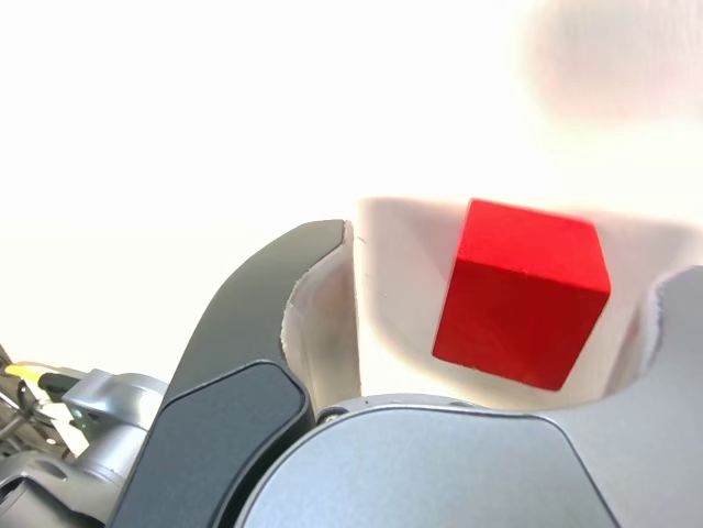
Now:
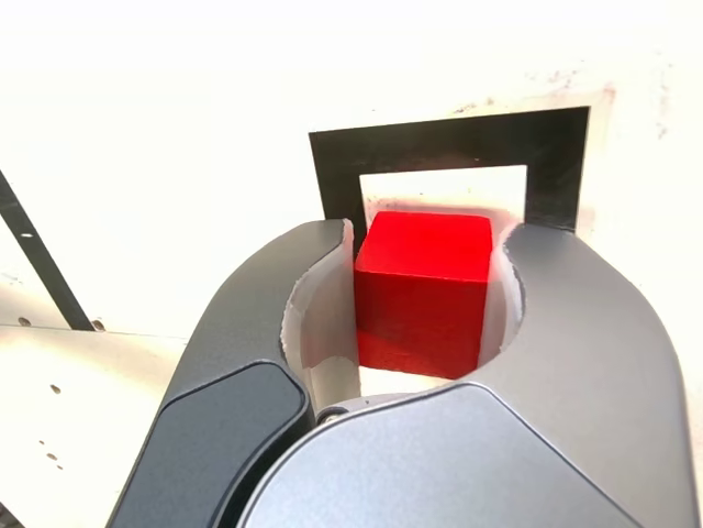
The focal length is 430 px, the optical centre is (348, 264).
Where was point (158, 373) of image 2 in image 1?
out of view
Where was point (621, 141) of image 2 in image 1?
out of view
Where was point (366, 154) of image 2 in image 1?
out of view
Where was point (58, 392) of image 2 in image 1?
out of view
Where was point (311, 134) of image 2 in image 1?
out of view
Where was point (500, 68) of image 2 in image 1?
out of view
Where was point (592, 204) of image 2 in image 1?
out of view
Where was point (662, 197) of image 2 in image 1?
out of view
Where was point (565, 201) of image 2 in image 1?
out of view
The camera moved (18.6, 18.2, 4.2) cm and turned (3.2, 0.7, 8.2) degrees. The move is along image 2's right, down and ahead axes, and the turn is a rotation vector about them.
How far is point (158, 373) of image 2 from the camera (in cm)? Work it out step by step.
Match in image 1: out of view, so can't triangulate
Depth by eye: about 27.6 cm
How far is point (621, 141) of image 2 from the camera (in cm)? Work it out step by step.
Match in image 1: out of view, so can't triangulate
Depth by eye: about 13.8 cm
